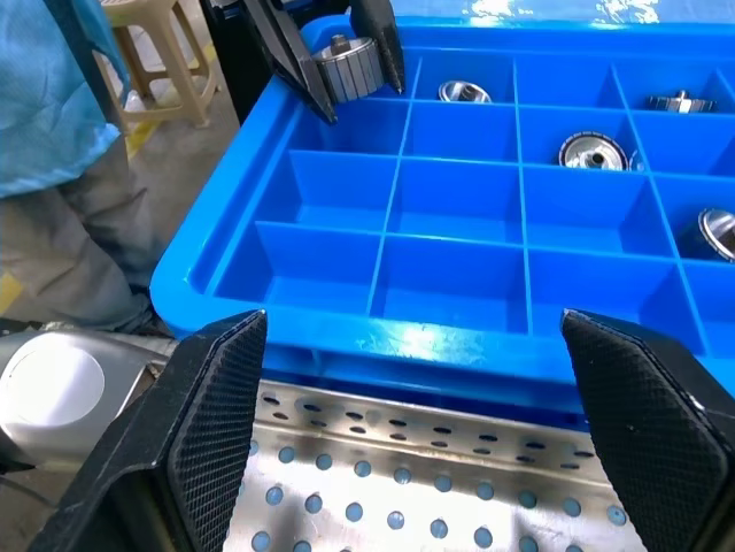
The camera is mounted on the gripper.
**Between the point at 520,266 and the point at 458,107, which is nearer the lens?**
point at 520,266

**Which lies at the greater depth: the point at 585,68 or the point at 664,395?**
point at 585,68

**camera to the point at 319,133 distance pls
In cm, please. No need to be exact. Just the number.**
25

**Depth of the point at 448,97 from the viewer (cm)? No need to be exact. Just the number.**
26

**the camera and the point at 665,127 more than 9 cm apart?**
yes

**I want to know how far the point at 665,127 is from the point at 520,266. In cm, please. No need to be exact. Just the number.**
13

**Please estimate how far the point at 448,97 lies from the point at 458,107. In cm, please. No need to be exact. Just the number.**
3

